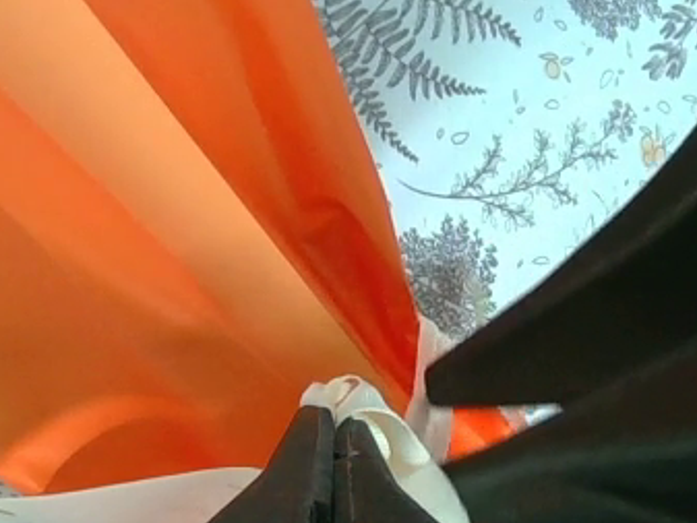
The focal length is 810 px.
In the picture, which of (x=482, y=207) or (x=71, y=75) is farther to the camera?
(x=482, y=207)

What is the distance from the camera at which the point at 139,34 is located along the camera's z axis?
0.194 metres

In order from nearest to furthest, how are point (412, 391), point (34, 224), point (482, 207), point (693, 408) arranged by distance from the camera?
point (693, 408)
point (34, 224)
point (412, 391)
point (482, 207)

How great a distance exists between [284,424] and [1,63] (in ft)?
0.314

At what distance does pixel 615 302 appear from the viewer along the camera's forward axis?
0.164m

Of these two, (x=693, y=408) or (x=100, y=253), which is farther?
(x=100, y=253)

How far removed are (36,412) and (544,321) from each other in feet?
0.353

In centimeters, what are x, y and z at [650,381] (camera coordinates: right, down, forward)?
(5.1, 2.0, 13.6)

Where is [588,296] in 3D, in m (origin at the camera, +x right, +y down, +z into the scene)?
(0.048, 0.007, 0.164)

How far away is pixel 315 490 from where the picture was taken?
0.329ft

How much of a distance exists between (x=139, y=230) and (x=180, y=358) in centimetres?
2.8

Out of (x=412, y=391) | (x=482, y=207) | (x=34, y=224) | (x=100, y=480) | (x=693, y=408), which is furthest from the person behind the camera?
(x=482, y=207)

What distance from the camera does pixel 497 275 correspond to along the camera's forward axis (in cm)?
30.7

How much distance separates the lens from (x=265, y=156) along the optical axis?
21.4 cm

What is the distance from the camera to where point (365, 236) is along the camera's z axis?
22.0 cm

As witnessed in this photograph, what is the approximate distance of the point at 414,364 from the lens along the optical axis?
220 mm

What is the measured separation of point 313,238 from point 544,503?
0.311 ft

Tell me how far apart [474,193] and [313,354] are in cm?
13.6

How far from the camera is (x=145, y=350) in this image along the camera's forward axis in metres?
0.165

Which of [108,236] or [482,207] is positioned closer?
[108,236]

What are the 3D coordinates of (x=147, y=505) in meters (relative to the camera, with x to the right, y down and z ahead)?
(-0.043, 0.053, 0.170)

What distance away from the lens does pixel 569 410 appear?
14.8 centimetres
